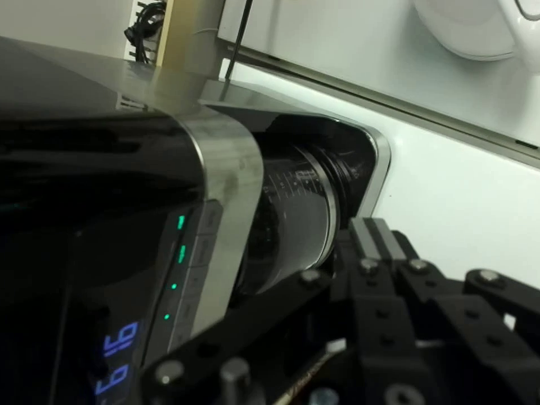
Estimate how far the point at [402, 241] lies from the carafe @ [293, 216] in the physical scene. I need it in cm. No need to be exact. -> approx 18 cm
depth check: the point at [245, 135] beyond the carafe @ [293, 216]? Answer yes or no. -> No
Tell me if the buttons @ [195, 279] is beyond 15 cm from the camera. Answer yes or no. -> Yes
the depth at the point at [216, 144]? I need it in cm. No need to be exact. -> Roughly 19 cm from the viewpoint.
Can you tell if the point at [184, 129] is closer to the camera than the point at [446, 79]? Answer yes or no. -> Yes
